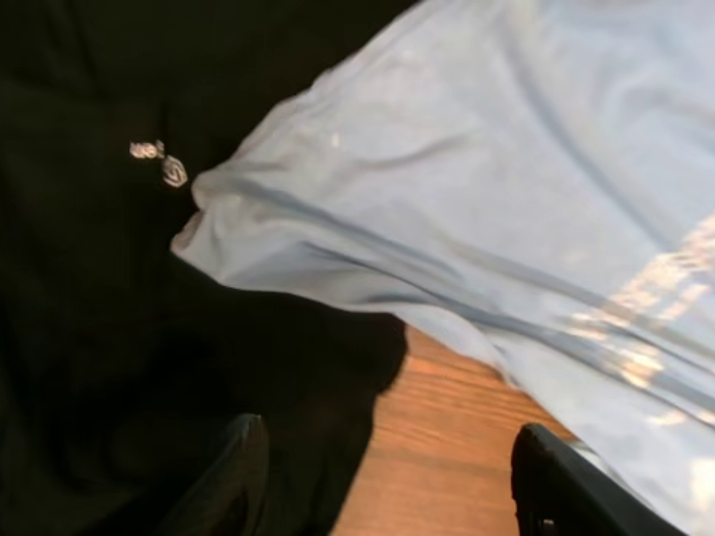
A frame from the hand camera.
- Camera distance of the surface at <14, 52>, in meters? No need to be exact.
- 0.30 m
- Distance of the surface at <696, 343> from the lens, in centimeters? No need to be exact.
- 35 cm
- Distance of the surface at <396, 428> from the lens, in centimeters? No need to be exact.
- 35 cm
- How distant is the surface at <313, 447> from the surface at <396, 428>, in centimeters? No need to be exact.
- 6 cm
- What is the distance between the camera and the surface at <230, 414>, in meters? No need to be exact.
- 0.29 m
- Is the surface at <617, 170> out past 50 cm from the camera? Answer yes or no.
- no
